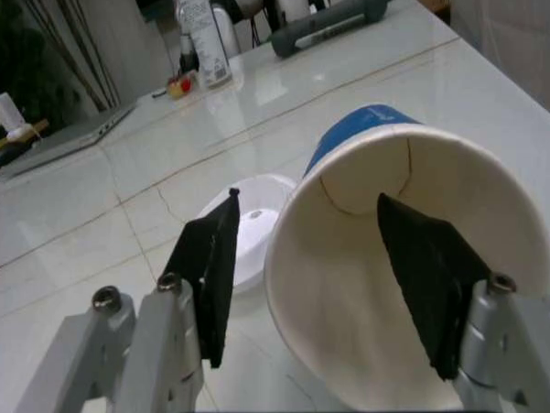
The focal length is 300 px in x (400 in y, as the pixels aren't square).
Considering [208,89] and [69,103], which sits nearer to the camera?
[208,89]

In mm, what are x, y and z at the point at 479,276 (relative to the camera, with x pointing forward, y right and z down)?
(77, 54, 14)

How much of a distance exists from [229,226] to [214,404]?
0.077 metres

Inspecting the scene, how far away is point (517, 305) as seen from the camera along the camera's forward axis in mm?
65

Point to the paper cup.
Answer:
(355, 276)

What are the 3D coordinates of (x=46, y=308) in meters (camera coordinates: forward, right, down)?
(0.261, -0.204, 0.068)

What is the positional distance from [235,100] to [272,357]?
0.385m

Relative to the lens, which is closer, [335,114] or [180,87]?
[335,114]

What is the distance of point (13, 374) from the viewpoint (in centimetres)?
21.5

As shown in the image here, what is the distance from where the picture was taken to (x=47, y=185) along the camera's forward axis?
0.544 metres

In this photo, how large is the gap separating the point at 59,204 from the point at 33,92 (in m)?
2.686

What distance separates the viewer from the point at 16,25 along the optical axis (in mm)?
2315

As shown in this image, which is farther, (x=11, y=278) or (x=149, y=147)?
(x=149, y=147)

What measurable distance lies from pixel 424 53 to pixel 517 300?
1.092 feet

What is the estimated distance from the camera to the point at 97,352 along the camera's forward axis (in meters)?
0.069

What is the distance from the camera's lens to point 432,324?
0.291ft

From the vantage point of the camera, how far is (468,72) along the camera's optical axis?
0.903 feet

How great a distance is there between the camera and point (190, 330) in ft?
0.254
